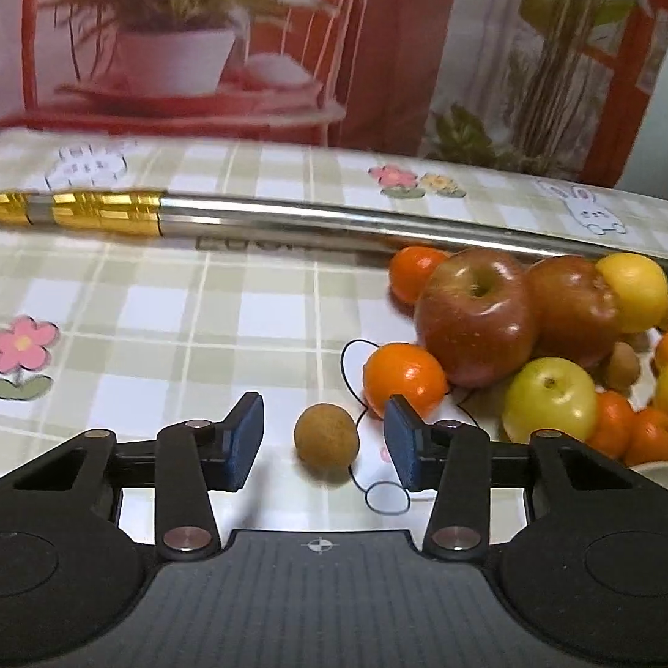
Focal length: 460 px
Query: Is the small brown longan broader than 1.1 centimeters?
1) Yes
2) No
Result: 1)
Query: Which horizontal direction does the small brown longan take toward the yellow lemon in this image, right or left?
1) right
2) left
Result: 1)
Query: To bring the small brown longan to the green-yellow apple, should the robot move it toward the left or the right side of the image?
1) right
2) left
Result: 1)
